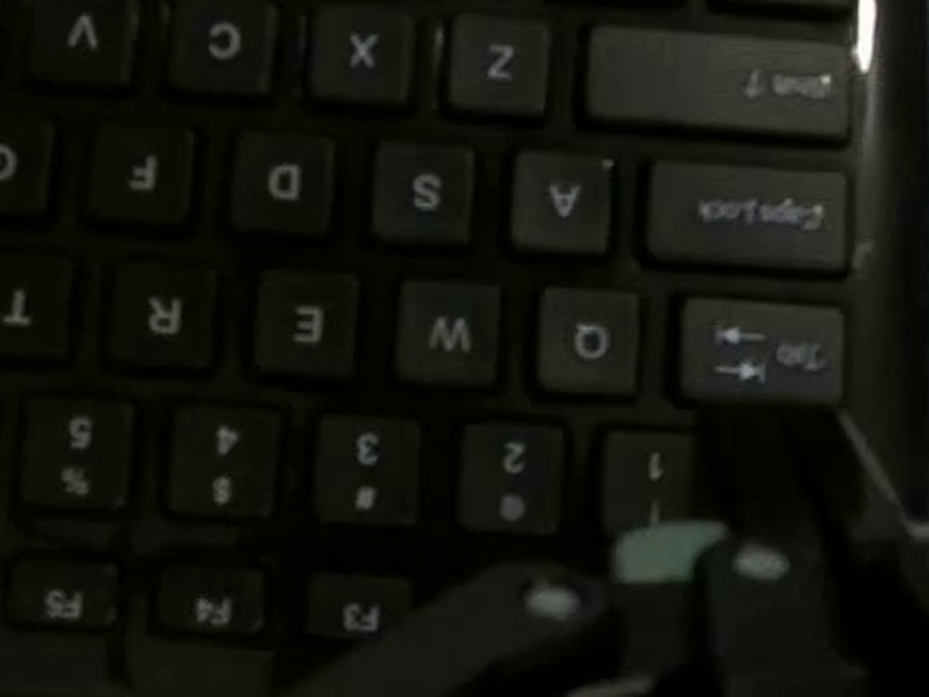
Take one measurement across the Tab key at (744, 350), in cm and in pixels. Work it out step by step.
Real size: about 2.2 cm
Endpoints: (679, 348), (843, 354)
Size in pixels = sqrt((843 - 679)^2 + (354 - 348)^2) = 164 px
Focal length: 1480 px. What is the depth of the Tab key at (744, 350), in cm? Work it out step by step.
Depth = focal length * real size / size in pixels = 1480 * 2.2 / 164 = 19.9 cm
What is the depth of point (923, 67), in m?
0.21
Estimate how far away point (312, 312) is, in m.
0.20
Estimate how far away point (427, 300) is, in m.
0.20
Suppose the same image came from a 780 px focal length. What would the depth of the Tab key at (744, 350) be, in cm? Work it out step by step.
Depth = focal length * real size / size in pixels = 780 * 2.2 / 164 = 10.5 cm
